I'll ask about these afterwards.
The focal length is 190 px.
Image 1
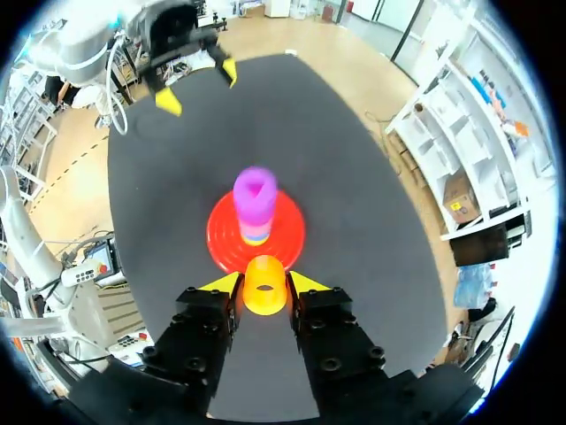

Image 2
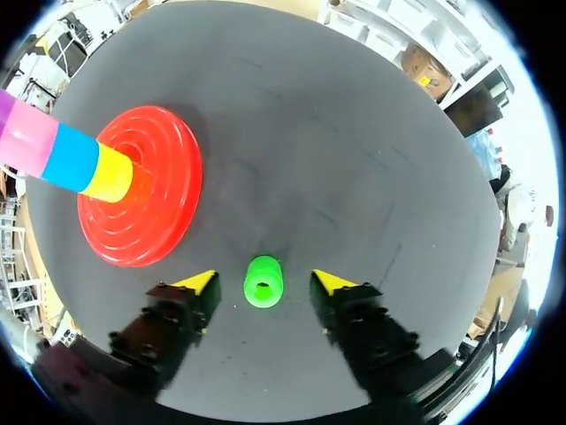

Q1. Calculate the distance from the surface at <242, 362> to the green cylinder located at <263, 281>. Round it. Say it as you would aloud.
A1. thirteen centimetres

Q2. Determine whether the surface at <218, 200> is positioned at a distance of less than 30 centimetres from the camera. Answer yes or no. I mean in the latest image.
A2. yes

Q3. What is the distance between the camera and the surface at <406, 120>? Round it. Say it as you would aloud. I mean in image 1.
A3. one hundred fourteen centimetres

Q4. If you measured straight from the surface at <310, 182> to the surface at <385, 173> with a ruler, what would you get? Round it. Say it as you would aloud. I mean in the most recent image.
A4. nine centimetres

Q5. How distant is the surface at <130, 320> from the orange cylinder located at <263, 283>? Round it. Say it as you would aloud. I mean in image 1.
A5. one hundred nine centimetres

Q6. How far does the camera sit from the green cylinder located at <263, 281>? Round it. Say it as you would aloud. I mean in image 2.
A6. ten centimetres

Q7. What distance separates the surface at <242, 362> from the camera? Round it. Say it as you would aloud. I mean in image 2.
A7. fourteen centimetres

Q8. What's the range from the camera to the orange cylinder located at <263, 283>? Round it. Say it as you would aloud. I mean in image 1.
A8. nine centimetres

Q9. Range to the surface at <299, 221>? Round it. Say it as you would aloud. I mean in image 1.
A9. thirty-two centimetres

